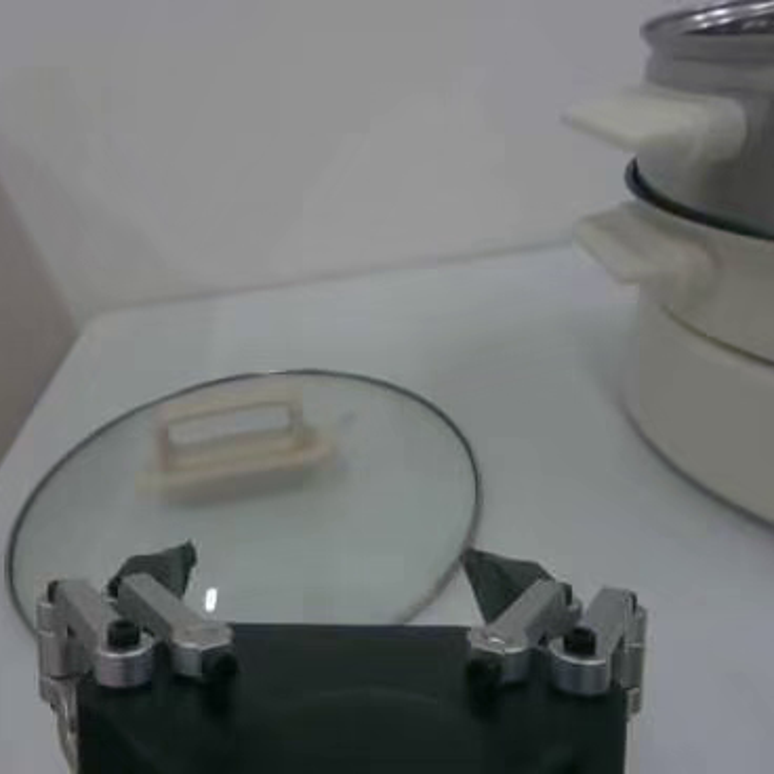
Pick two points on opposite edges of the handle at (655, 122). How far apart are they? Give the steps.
Real size ≈ 8.0 cm
Edge pixels: (569, 109), (744, 137)
Apparent size = √((744 - 569)² + (137 - 109)²) = 177 px
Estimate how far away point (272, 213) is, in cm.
67.3
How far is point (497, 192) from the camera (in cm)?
66.3
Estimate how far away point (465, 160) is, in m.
0.649
